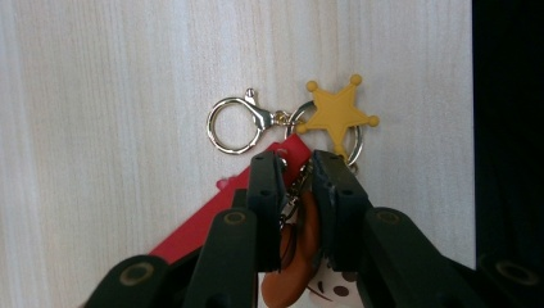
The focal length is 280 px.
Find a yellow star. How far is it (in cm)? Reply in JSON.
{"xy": [336, 116], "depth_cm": 10.6}
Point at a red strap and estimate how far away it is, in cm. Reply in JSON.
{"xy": [186, 239], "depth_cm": 10.1}
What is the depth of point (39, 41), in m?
0.123
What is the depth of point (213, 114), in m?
0.115
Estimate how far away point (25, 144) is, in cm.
12.9
